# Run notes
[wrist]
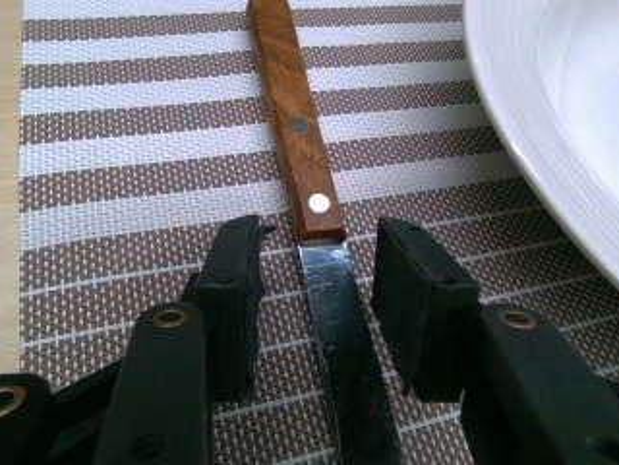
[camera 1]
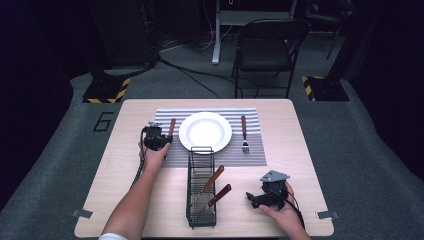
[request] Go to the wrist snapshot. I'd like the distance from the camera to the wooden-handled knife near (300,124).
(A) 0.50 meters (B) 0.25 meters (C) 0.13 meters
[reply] (C)
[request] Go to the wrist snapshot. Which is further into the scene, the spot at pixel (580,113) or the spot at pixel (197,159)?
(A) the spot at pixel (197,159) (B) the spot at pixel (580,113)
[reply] (B)
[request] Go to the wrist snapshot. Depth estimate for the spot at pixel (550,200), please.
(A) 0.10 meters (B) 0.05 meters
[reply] (A)
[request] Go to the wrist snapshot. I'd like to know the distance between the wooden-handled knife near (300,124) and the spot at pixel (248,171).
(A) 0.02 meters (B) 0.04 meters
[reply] (A)
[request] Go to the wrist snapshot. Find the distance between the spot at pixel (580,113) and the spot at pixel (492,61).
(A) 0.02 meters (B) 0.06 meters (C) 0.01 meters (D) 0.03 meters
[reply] (B)
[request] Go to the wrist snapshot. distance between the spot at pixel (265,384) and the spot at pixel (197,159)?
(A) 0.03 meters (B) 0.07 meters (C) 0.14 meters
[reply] (B)
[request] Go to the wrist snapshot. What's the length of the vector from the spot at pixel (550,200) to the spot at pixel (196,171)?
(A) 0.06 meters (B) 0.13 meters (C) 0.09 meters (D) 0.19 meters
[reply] (C)
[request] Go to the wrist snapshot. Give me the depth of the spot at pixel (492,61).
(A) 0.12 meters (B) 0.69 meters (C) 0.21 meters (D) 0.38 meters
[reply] (A)
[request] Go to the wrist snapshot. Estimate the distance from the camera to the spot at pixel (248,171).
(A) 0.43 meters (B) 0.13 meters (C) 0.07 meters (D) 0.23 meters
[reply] (B)
